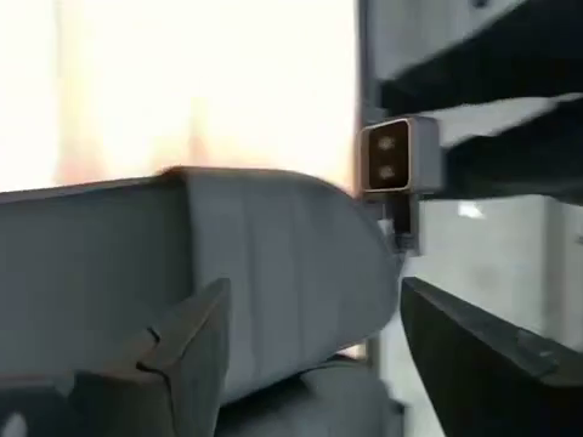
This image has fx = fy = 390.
- At what distance from the camera does the spot at pixel (457, 359) appear?
- 0.080 metres
- Is the spot at pixel (284, 180) more remote from the camera than the spot at pixel (422, 130)? Yes or no?
- no
- Work out how much farther the spot at pixel (0, 34) lies from the camera than the spot at pixel (465, 324) does.
- 0.102 metres
- Find the distance between the spot at pixel (349, 262) and the camera.
- 0.213 metres
- How far is the spot at pixel (231, 379) from where the picture was taken?
- 0.165 metres
- Please compute the straight-line distance between the spot at pixel (465, 324) and the spot at pixel (422, 130).
- 0.175 metres
